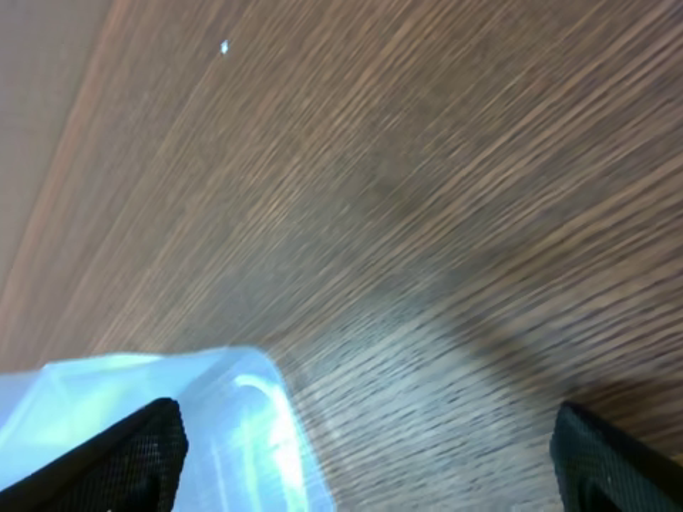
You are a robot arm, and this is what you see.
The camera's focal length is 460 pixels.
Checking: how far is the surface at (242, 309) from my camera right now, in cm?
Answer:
17.5 centimetres.
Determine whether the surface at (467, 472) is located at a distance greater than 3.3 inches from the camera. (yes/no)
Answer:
Yes.
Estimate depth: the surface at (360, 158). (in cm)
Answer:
13.5 centimetres.
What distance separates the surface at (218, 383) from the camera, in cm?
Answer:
17.6 centimetres.
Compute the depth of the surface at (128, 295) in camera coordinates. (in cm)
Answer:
24.1 centimetres.
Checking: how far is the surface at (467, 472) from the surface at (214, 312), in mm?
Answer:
116 millimetres.
